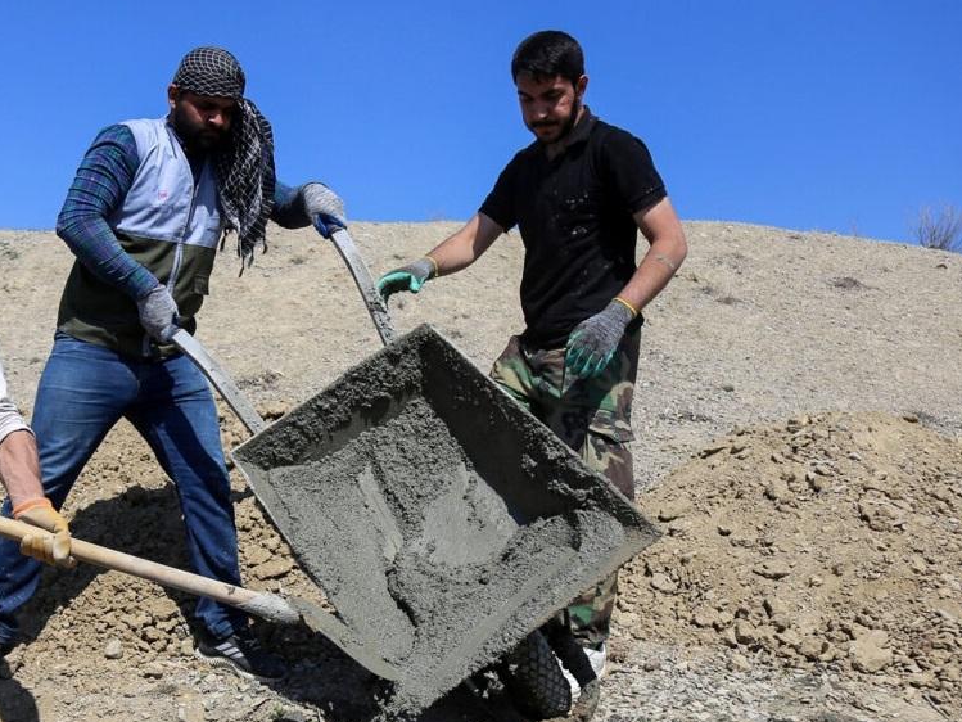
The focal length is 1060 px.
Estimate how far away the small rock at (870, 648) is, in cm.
396.3
